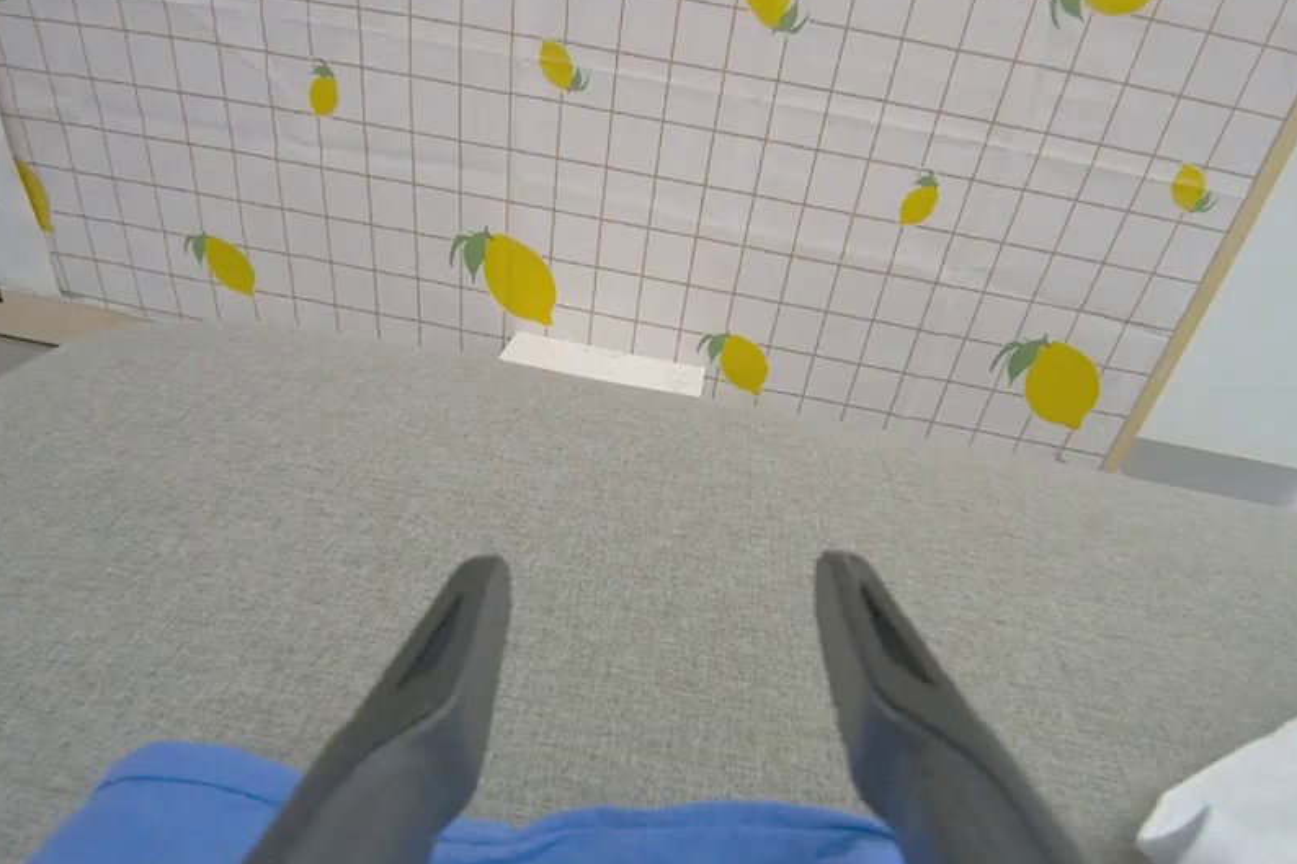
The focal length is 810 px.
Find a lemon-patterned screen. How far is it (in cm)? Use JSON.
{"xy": [650, 160], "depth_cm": 79.4}
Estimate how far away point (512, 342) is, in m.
0.909
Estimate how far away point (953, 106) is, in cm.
72.5
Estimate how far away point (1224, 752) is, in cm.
22.9
